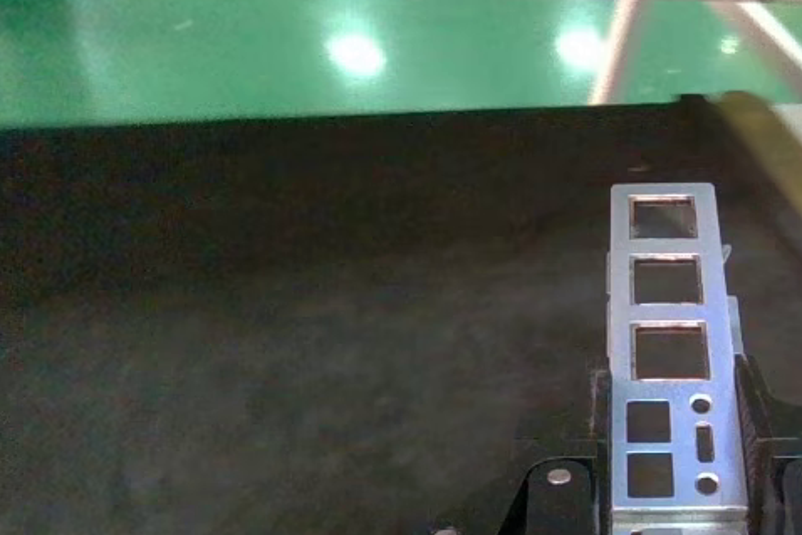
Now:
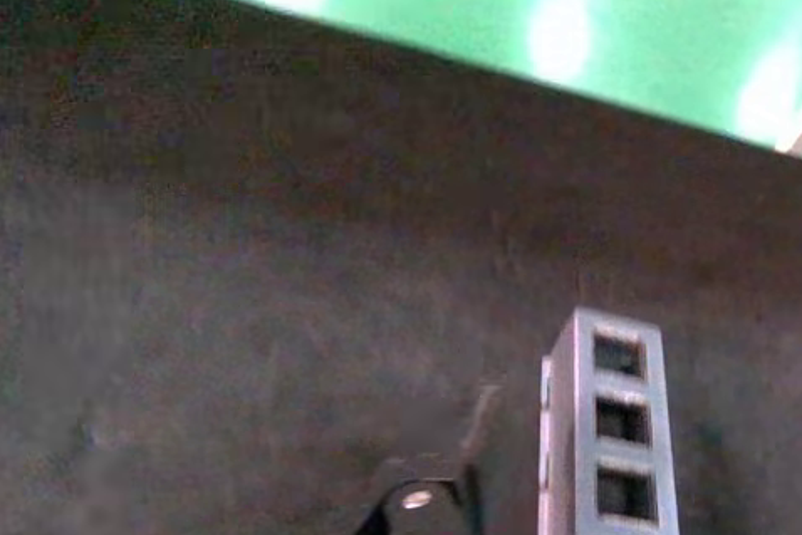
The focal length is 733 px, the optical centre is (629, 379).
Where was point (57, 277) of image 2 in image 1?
[50, 383]
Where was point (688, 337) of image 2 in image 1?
[547, 278]
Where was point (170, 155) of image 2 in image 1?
[90, 267]
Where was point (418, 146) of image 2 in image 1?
[281, 198]
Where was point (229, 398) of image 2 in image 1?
[216, 428]
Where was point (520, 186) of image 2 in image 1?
[374, 204]
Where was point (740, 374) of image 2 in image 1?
[595, 293]
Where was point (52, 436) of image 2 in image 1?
[102, 492]
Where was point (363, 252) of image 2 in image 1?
[271, 293]
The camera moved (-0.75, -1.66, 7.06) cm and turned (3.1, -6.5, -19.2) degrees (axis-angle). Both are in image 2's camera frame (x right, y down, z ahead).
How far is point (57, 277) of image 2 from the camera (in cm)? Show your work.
In image 1: (50, 383)
Lens distortion: small
Corrected for the turn = (50, 383) rotated by (-3.1, 6.5, 19.2) degrees = (197, 258)
Shift in x = 197 - 57 = 140 px
Pixels from centre = 197 - 629 = -432 px
Depth = (focal length · move right - pixels from centre · move ahead) / shift = (733 · (-0.75) - (-432) · 7.06) / 140 = (-549.75 - (-3049.92)) / 140 = 2500.17 / 140 = 17.9 cm
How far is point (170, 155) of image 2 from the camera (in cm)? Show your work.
In image 1: (90, 267)
Lens distortion: small
Corrected for the turn = (90, 267) rotated by (-3.1, 6.5, 19.2) degrees = (266, 169)
Shift in x = 266 - 170 = 96 px
Pixels from centre = 266 - 629 = -363 px
Depth = (focal length · move right - pixels from centre · move ahead) / shift = (733 · (-0.75) - (-363) · 7.06) / 96 = (-549.75 - (-2562.78)) / 96 = 2013.03 / 96 = 21.0 cm
